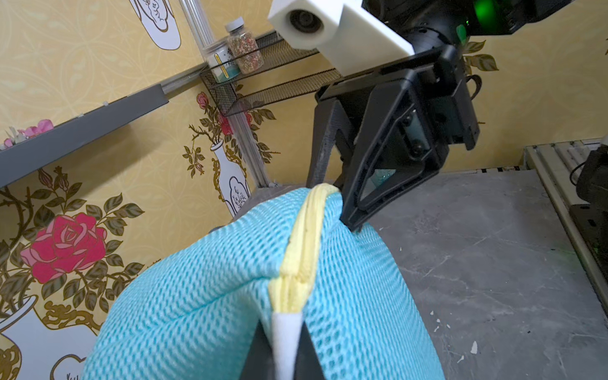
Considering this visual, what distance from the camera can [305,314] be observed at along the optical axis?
86 mm

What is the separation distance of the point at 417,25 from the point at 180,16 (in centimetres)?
76.1

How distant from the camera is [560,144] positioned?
25.64 inches

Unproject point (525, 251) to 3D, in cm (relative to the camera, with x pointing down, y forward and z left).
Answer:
(8.7, 47.8, -33.9)

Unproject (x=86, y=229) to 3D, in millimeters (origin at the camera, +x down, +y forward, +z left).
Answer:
(72, 504, 417)

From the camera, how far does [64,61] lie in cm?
47.7

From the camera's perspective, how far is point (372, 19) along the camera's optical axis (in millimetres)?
158

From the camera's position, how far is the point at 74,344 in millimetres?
479

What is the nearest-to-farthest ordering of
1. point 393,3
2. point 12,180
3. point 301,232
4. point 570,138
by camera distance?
point 301,232, point 393,3, point 12,180, point 570,138

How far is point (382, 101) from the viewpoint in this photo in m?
0.165

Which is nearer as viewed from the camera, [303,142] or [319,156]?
[319,156]

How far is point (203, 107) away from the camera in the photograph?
794 millimetres

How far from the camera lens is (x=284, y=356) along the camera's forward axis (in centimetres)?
7.3

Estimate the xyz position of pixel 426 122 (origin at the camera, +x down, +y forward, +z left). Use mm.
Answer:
(-39, 176, -73)

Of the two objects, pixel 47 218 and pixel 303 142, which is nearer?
pixel 47 218

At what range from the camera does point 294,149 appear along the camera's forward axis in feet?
2.952

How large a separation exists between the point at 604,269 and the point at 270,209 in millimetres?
509

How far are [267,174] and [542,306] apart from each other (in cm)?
75.8

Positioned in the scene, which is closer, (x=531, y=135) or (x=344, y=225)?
(x=344, y=225)

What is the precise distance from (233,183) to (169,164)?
9.50 inches

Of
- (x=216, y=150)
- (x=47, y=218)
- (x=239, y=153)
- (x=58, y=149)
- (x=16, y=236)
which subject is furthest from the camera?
(x=239, y=153)

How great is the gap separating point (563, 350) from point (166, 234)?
2.295ft

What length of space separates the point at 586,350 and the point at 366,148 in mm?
393
